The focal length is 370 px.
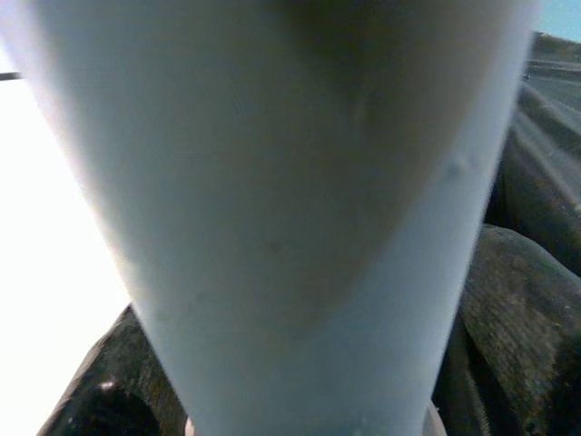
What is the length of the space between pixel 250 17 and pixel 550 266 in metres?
0.063

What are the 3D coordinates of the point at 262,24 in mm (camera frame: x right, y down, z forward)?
(-4, -24, 46)

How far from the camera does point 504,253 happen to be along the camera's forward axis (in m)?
0.066

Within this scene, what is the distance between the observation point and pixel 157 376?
62 millimetres

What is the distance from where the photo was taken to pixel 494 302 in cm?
6.3

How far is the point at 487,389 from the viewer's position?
0.061 metres

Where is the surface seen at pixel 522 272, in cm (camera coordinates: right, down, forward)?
(4.0, 1.0, 6.2)

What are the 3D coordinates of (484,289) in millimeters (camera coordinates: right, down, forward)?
(34, 13, 65)

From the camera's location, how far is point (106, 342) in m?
0.063

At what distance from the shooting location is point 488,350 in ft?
0.201

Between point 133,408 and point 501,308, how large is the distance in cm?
6.3

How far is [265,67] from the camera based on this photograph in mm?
48

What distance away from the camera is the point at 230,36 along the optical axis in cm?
4.7

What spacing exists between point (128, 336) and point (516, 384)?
6.5 cm

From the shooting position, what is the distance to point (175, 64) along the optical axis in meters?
0.050

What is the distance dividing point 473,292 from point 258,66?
0.053m
